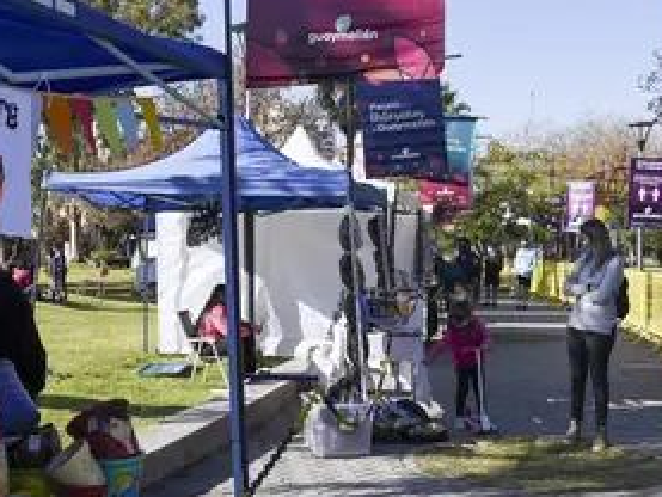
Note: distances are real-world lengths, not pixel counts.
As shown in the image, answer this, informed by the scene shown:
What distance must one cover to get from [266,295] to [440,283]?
18.8 feet

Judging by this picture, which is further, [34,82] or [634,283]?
[634,283]

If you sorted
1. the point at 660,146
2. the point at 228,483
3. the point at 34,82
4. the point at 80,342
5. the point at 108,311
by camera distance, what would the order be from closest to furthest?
the point at 34,82
the point at 228,483
the point at 80,342
the point at 108,311
the point at 660,146

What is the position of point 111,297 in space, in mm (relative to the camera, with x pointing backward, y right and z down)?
(-31072, -6260, 1393)

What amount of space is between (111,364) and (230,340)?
33.2 ft

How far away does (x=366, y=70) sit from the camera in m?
5.41

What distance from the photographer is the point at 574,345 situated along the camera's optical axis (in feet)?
32.2

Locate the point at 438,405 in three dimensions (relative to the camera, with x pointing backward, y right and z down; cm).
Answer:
(-1166, 112, 165)

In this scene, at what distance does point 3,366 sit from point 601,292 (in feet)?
20.7

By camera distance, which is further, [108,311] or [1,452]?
[108,311]

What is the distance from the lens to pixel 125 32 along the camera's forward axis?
4218mm

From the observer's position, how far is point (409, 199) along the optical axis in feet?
66.9

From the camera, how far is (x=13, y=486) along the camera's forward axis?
140 inches

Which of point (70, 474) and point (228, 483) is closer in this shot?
point (70, 474)

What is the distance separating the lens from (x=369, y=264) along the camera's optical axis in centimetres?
1827

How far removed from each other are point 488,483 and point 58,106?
538cm

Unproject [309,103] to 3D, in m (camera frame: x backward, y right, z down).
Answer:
(-40.96, -0.82, -5.33)

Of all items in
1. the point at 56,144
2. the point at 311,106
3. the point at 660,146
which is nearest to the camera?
the point at 56,144

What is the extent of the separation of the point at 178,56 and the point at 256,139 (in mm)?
8564

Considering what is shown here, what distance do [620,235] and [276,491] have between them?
40.9 m

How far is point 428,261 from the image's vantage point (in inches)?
850

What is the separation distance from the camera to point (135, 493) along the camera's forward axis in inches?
157

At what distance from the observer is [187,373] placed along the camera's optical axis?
13972 mm
